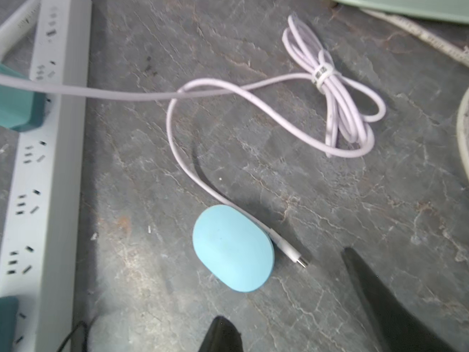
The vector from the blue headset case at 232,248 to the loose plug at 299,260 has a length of five centimetres.
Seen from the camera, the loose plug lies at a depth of seventeen centimetres.
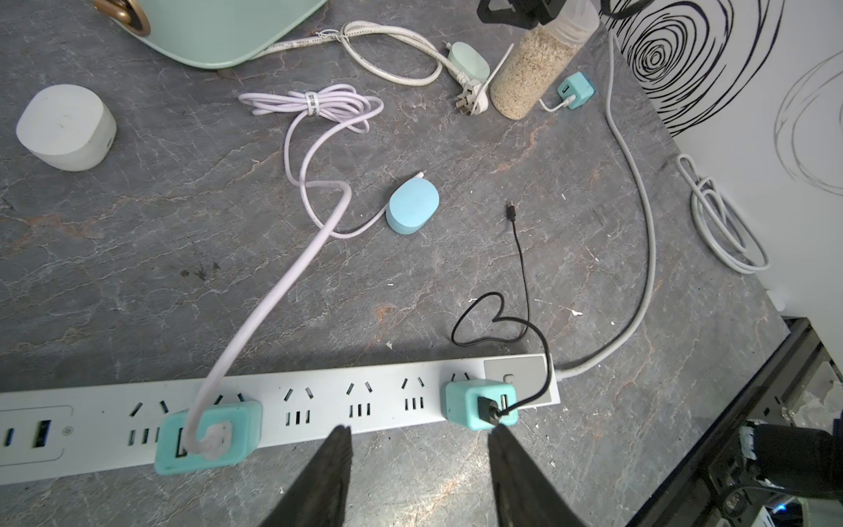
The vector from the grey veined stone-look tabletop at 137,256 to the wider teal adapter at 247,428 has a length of seventeen centimetres.
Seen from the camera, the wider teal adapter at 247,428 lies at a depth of sixteen centimetres.
